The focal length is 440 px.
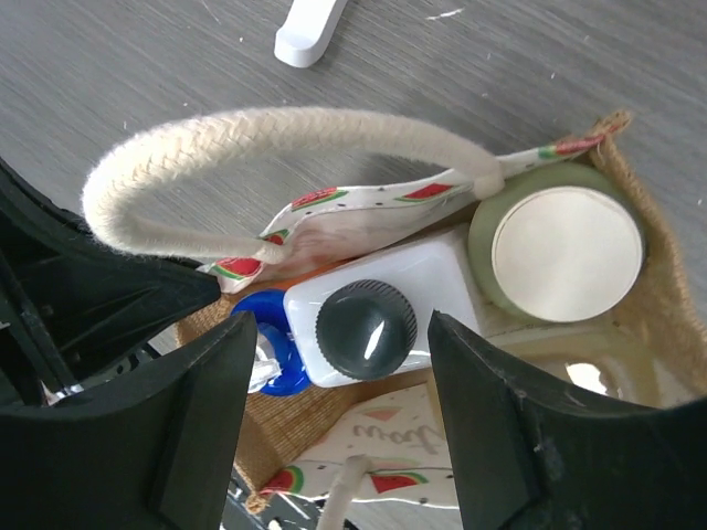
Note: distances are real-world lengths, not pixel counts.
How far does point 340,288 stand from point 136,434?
9.5 centimetres

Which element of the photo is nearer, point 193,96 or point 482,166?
point 482,166

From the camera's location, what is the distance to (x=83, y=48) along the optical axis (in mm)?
398

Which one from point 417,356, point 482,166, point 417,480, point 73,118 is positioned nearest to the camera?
point 482,166

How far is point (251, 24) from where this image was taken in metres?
0.339

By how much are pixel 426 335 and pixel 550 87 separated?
0.210 metres

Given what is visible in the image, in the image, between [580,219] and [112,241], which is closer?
[112,241]

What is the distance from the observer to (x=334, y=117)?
9.0 cm

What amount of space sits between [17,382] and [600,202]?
22.0 centimetres

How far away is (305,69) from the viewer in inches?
13.00

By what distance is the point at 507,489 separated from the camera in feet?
0.256

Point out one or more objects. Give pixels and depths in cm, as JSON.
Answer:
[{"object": "white bottle", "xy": [425, 276], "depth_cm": 15.8}, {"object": "jar", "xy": [567, 248], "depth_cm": 14.6}]

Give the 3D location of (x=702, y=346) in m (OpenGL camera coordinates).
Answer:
(0.121, -0.026, -0.146)

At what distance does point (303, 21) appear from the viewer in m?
0.304

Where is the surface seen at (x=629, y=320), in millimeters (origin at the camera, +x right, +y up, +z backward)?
(114, -21, -174)

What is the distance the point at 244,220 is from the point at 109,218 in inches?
10.97

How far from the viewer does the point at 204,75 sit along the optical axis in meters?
0.360

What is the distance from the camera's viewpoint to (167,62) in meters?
0.370
